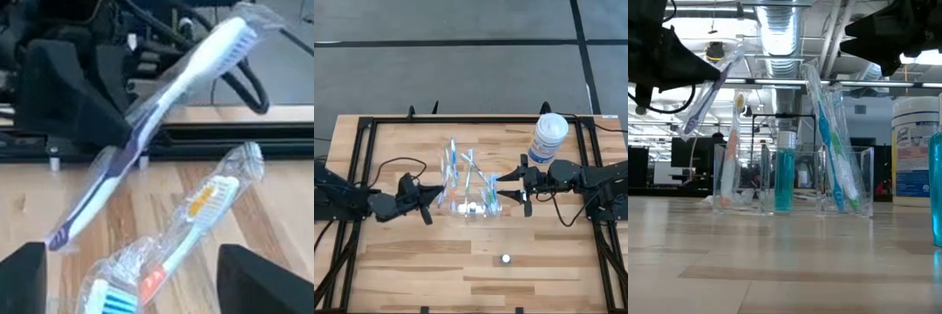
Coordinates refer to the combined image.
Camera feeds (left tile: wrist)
The spot at pixel (118, 87) is how far from the camera? In inches, please. Digits only. Answer: 11.9
Report the depth value at the spot at pixel (195, 279). In inches, please. Digits only. Answer: 17.5
Say which is nearer to the lens: the spot at pixel (308, 38) or the spot at pixel (34, 10). Answer: spot at pixel (34, 10)
